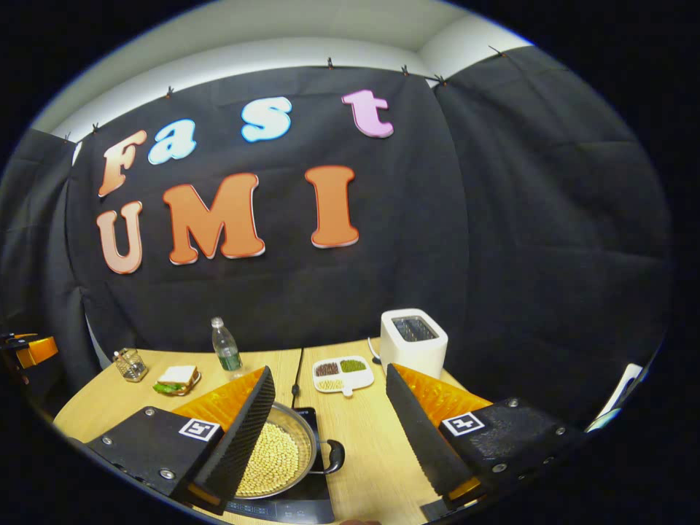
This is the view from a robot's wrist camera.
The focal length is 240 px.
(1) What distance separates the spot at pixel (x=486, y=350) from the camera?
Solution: 77.0 cm
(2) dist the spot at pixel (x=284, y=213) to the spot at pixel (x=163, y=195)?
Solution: 46.8 cm
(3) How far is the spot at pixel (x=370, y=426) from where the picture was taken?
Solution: 35.7 cm
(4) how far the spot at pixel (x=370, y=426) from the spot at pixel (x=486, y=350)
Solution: 66.0 cm
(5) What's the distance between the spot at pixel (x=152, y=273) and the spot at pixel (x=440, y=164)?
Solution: 121.1 cm
